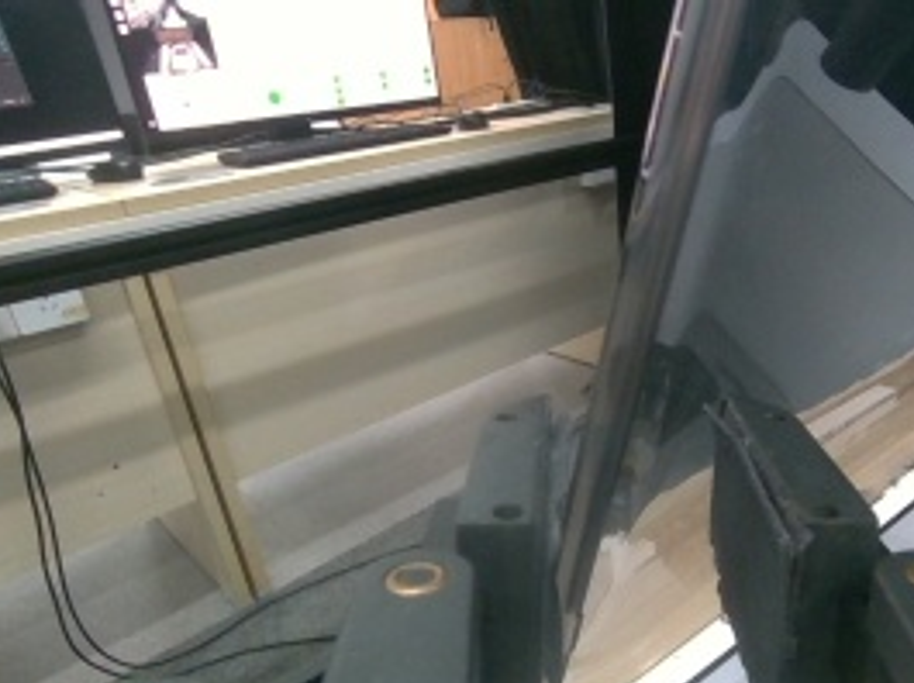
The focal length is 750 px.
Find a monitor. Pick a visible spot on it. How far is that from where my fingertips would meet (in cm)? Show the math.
Where the fingertips would meet: at (627, 464), depth ≈ 11.4 cm
Monitor: at (236, 67), depth ≈ 136.7 cm
Ahead = object depth − fingertip depth = 136.7 − 11.4 = 125.3 cm
Right of the fingertips ≈ -61.1 cm
Down from the fingertips ≈ -64.6 cm
Distance = √(ahead² + right² + down²) = √(125.3² + (-61.1)² + (-64.6)²) = 153.6 cm
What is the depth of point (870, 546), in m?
0.073
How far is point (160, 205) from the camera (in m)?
1.072
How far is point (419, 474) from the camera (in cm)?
175.1
